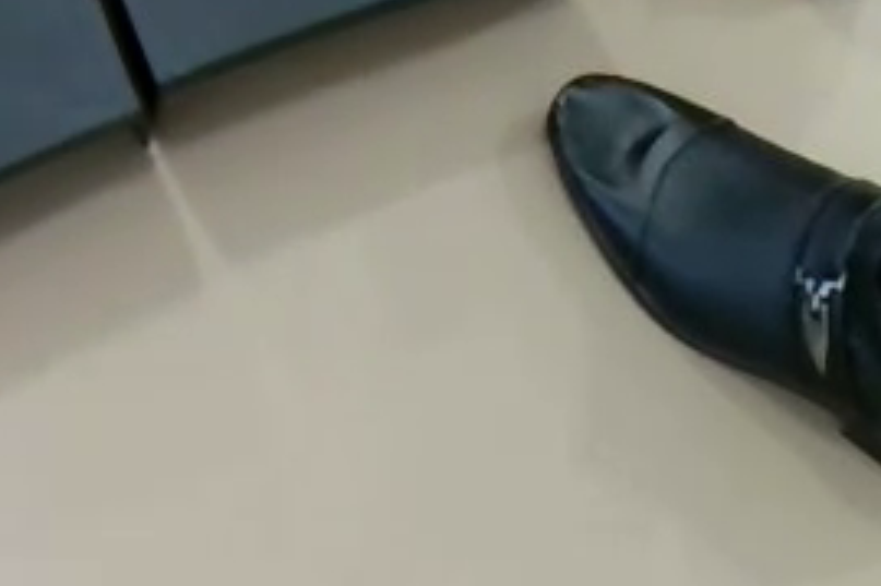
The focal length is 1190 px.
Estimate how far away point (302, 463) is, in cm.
49.8
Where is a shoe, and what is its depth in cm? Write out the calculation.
Pixel: (781, 266)
Edges: (743, 367), (859, 181)
Size in pixels = sqrt((859 - 743)**2 + (367 - 181)**2) = 219 px
Actual size ~ 9.7 cm
Distance from the camera = focal length * actual size / size in pixels = 1190 * 9.7 / 219 = 52.7 cm
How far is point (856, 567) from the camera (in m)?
0.535
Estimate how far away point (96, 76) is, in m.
0.452
